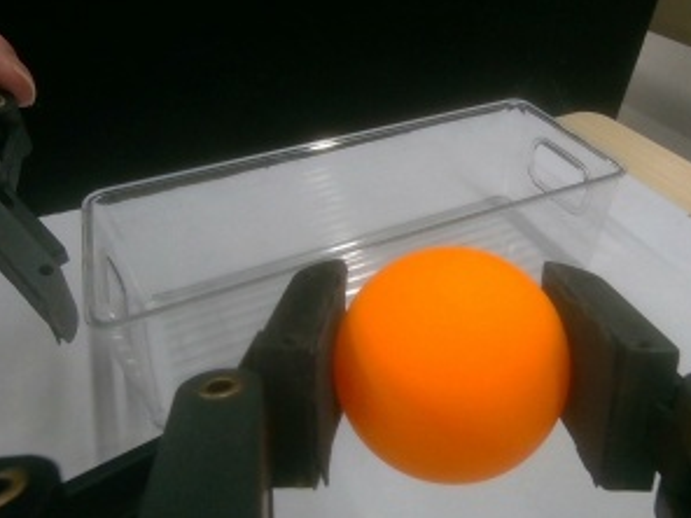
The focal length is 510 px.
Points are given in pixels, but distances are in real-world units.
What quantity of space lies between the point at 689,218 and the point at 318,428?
35.9 centimetres

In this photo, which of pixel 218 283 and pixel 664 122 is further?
pixel 664 122

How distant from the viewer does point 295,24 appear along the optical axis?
3.125 ft

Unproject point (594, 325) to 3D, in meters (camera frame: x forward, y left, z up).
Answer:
(0.071, -0.036, -0.010)

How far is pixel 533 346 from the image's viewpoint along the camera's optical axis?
0.234 ft

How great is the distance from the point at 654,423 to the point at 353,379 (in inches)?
1.68

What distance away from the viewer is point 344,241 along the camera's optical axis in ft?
1.097

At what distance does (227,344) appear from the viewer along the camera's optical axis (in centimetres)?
22.5

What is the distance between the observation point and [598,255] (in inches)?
12.10

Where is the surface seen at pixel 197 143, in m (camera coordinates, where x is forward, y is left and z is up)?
(1.040, 0.290, 0.228)

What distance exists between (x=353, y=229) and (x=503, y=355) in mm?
264

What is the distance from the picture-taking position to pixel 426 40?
41.86 inches

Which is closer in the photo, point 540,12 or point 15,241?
point 15,241

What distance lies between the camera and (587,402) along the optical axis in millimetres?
73

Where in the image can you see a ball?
(451,362)

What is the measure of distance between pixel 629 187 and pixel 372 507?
30.0 centimetres

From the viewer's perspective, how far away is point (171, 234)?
0.936 ft
